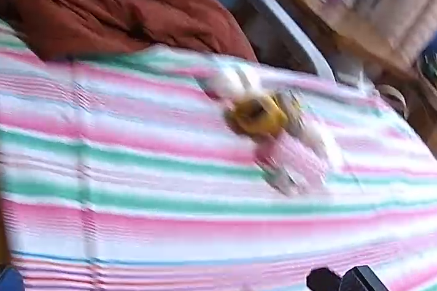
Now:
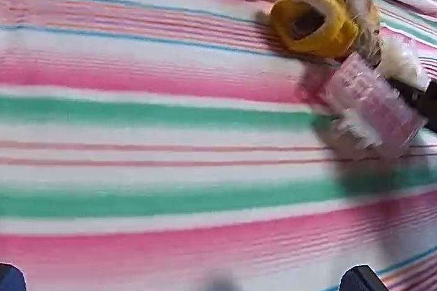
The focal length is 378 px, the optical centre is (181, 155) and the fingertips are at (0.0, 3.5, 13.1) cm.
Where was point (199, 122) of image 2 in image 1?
[199, 169]
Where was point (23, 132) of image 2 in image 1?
[111, 167]
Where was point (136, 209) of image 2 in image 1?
[173, 208]
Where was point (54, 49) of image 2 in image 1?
[118, 125]
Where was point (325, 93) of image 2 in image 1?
[269, 157]
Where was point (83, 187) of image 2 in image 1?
[146, 195]
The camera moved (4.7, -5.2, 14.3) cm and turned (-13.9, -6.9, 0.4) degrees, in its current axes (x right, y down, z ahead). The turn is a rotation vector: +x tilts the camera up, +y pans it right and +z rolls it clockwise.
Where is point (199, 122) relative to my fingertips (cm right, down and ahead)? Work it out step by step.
Match in image 1: (199, 169)
Lens distortion: small
With the camera's turn undone = (199, 169) rotated by (13.9, 6.9, -0.4) degrees = (246, 75)
Parallax in x = 246 - 199 = 47 px
Pixels from centre = 246 - 181 = 65 px
Depth = (focal length * move right - pixels from centre * move ahead) / parallax = (378 * 4.7 - 65 * 14.3) / 47 = (1776.6 - 929.5) / 47 = 847.1 / 47 = 18.0 cm
Right of the camera = (x - centre x) * depth / focal length = (199 - 181) * 18.0 / 378 = 0.9 cm
Down from the camera = (y - centre y) * depth / focal length = (122 - 155) * 18.0 / 378 = -1.6 cm
Offset = (right, down, depth) - fingertips = (0.9, -1.6, 18.0) - (0.0, 3.5, 13.1) = (0.9, -5.1, 4.9) cm
Is that point where the fingertips would close? no
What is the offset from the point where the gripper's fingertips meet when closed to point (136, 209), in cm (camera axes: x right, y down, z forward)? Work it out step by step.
Match in image 1: (173, 208)
Lens distortion: small
With the camera's turn undone = (173, 208) rotated by (13.9, 6.9, -0.4) degrees = (219, 116)
Parallax in y = 116 - 209 = -93 px
Pixels from centre = 116 - 155 = -39 px
Depth = (focal length * move down - pixels from centre * move ahead) / parallax = (378 * (-5.2) - (-39) * 14.3) / (-93) = (-1965.6 - (-557.7)) / (-93) = -1407.9 / (-93) = 15.1 cm
Right of the camera = (x - centre x) * depth / focal length = (136 - 181) * 15.1 / 378 = -1.8 cm
Down from the camera = (y - centre y) * depth / focal length = (209 - 155) * 15.1 / 378 = 2.2 cm
Offset = (right, down, depth) - fingertips = (-1.8, 2.2, 15.1) - (0.0, 3.5, 13.1) = (-1.8, -1.3, 2.0) cm
Is that point where the fingertips would close? no
